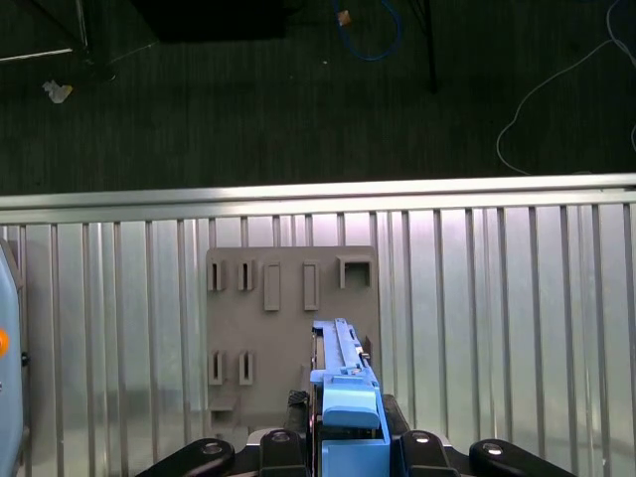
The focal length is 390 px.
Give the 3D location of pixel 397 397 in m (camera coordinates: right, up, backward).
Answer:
(0.097, -0.191, -0.485)

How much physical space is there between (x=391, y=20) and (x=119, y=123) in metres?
0.985

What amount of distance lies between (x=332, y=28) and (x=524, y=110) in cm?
71.3

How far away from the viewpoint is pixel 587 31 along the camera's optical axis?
1352 mm

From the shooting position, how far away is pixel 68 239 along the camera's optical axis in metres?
0.486

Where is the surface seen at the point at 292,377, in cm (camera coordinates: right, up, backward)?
(-3.1, -16.1, -47.4)

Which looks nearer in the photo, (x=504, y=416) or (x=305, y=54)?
(x=504, y=416)

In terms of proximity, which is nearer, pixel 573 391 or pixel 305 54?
pixel 573 391

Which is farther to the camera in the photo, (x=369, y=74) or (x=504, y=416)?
(x=369, y=74)

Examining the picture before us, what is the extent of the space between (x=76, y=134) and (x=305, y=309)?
1247mm

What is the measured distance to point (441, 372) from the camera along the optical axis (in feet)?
1.592

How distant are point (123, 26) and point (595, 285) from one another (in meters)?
1.524

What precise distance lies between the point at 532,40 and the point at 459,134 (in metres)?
0.426

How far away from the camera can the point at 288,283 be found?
47.4 centimetres

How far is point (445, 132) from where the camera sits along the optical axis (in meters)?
1.327

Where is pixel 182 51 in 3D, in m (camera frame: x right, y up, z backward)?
(-0.459, 0.650, -1.317)

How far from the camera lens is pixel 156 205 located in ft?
1.598

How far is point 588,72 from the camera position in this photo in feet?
4.415

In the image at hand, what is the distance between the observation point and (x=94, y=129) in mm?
1314

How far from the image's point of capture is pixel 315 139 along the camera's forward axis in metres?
1.319

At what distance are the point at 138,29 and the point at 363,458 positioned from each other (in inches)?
61.72
